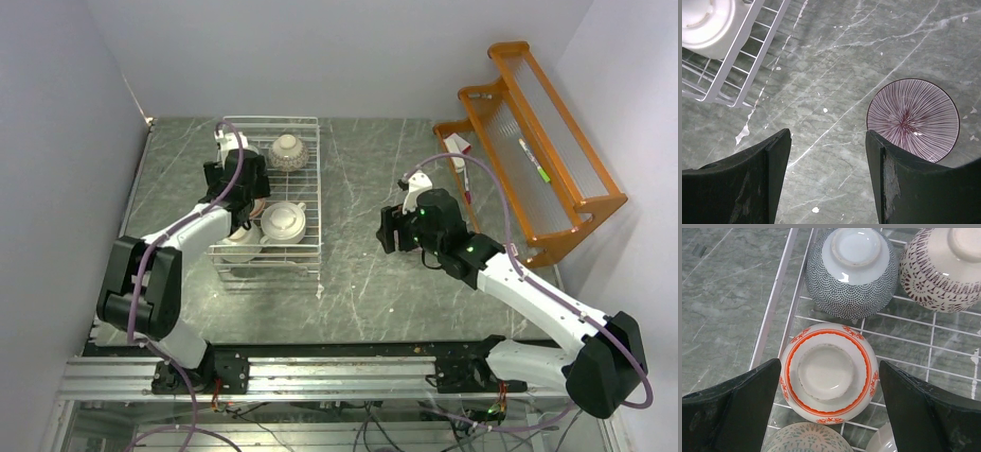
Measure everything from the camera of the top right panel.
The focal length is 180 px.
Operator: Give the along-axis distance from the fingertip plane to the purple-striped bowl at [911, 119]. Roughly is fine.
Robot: Approximately 82 mm
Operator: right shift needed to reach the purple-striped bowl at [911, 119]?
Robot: Yes
